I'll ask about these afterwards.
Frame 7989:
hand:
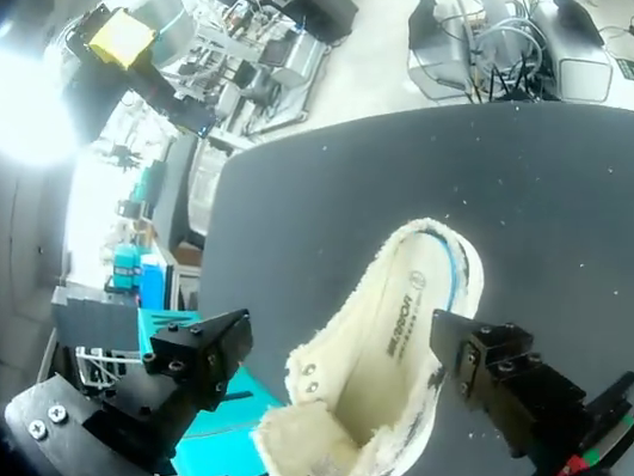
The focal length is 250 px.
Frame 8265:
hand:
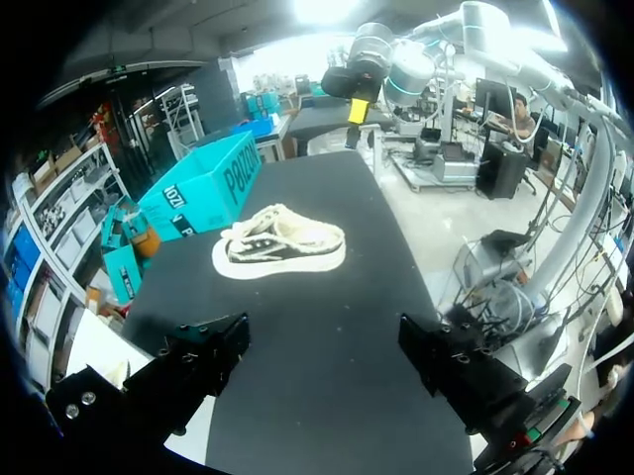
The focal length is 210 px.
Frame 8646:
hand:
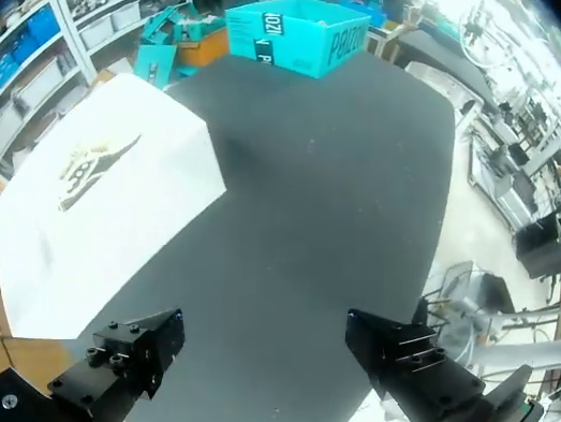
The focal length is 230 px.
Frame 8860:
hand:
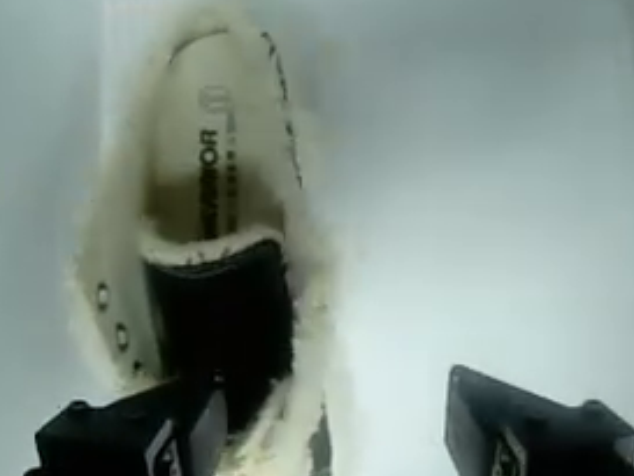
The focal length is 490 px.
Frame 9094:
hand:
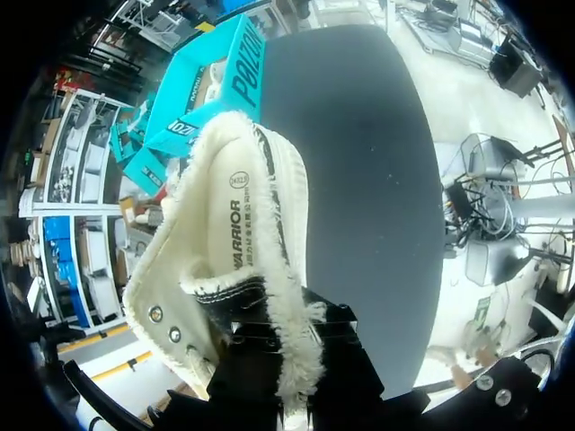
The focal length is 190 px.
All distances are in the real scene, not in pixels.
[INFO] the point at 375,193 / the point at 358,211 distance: 4.7 cm
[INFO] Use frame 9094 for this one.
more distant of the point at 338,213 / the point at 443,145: the point at 443,145
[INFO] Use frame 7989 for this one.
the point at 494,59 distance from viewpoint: 55.1 cm
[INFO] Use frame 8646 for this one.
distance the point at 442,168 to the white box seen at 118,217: 58.7 cm
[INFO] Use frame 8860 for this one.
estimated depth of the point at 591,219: 21.7 cm
